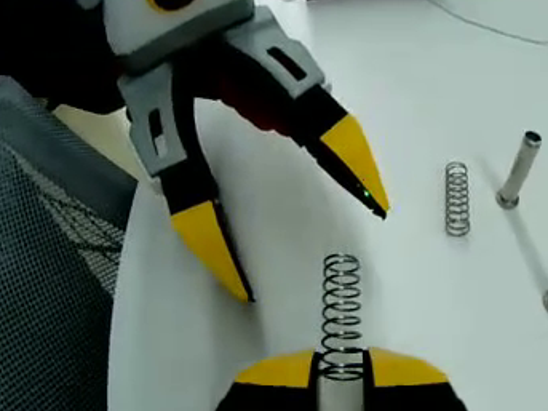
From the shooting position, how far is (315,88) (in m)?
0.155

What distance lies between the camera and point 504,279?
0.157 meters

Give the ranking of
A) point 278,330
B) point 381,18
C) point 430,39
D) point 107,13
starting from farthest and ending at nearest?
1. point 381,18
2. point 430,39
3. point 278,330
4. point 107,13

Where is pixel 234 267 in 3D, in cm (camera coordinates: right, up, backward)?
(-1.7, -2.6, -14.1)

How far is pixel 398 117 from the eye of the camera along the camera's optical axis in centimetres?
25.8

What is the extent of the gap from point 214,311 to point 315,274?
65mm

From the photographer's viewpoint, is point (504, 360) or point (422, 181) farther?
point (422, 181)

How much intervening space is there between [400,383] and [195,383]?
0.436 ft

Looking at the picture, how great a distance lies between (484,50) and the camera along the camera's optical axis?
0.302 m

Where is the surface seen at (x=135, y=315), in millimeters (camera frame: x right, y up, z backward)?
(-96, -72, -204)

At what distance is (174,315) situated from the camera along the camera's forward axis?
19.8cm

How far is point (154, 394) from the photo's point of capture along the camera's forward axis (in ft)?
0.553

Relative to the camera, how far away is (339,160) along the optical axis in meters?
0.148

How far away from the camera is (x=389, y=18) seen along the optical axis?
39.0cm

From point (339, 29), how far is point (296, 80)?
11.53 inches

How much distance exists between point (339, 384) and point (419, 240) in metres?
0.097

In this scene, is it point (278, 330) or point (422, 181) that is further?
point (422, 181)
